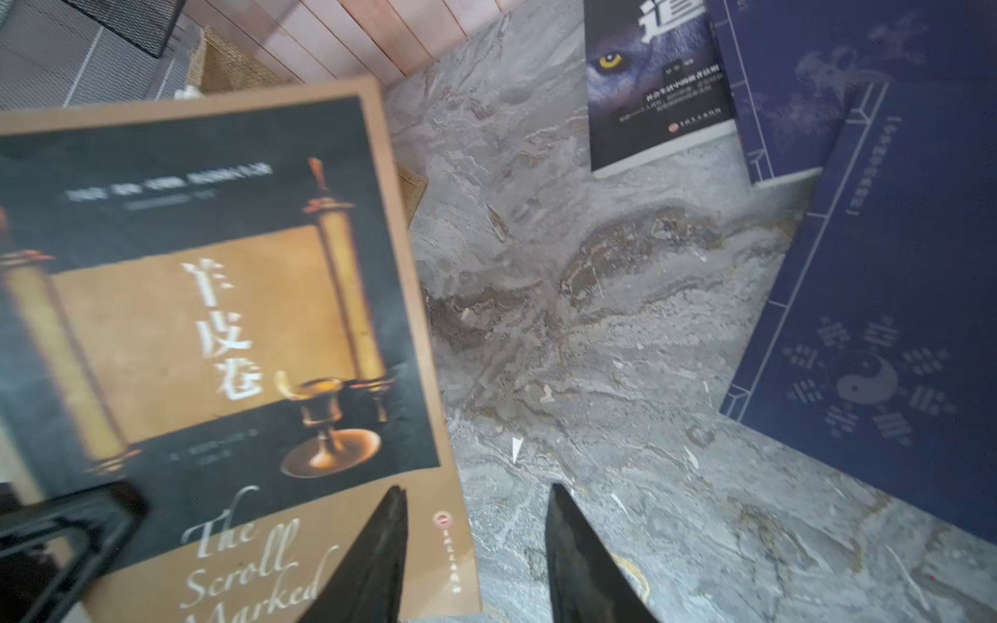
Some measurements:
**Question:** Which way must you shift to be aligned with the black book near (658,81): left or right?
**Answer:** right

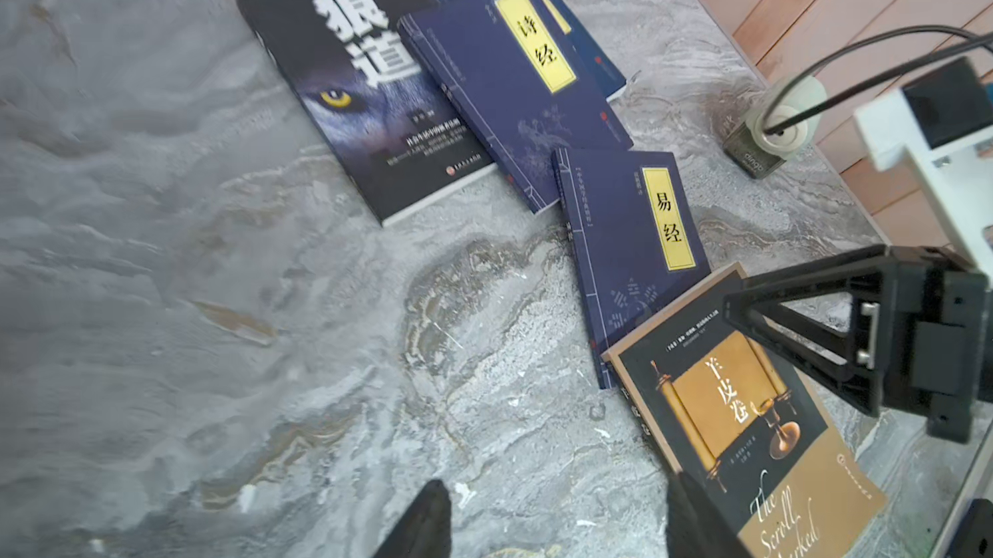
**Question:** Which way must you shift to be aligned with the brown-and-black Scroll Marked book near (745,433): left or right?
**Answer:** right

